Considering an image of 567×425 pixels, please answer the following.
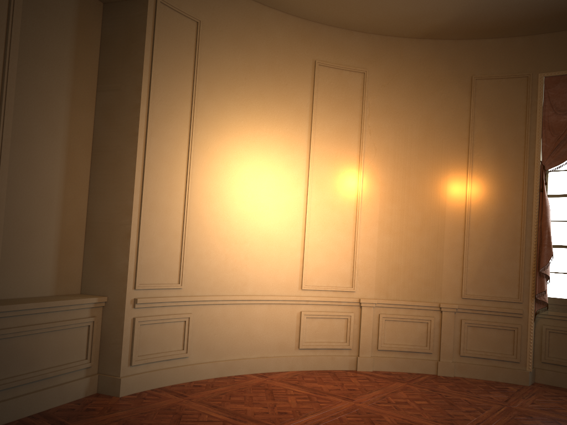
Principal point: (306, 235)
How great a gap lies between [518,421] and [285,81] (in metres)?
4.38

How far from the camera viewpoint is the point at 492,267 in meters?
6.05

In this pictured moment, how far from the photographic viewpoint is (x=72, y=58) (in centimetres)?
447

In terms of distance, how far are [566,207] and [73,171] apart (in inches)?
216

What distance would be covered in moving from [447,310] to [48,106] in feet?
15.9

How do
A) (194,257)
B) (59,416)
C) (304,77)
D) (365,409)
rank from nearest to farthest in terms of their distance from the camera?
(59,416)
(365,409)
(194,257)
(304,77)

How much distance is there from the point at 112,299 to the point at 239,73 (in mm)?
2800

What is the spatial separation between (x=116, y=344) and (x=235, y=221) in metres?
1.79

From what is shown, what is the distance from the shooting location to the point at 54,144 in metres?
4.33

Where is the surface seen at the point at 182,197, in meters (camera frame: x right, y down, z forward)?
(-1.27, -0.39, 5.02)

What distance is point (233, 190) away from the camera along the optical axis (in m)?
5.48

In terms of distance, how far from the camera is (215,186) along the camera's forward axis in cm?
532

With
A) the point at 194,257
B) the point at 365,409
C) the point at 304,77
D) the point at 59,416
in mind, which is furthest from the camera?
the point at 304,77

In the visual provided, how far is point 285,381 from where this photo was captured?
5365mm

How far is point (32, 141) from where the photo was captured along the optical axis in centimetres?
412

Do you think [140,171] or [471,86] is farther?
[471,86]

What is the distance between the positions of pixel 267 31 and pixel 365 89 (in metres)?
1.40

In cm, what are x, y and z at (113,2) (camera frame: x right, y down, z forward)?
(-187, -226, 476)

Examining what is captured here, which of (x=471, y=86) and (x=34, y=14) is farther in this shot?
(x=471, y=86)

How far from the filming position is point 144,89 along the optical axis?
462 centimetres

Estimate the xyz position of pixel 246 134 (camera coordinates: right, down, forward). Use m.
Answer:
(-0.68, -1.15, 5.58)

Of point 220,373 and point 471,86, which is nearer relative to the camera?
point 220,373

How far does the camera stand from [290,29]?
5902 millimetres
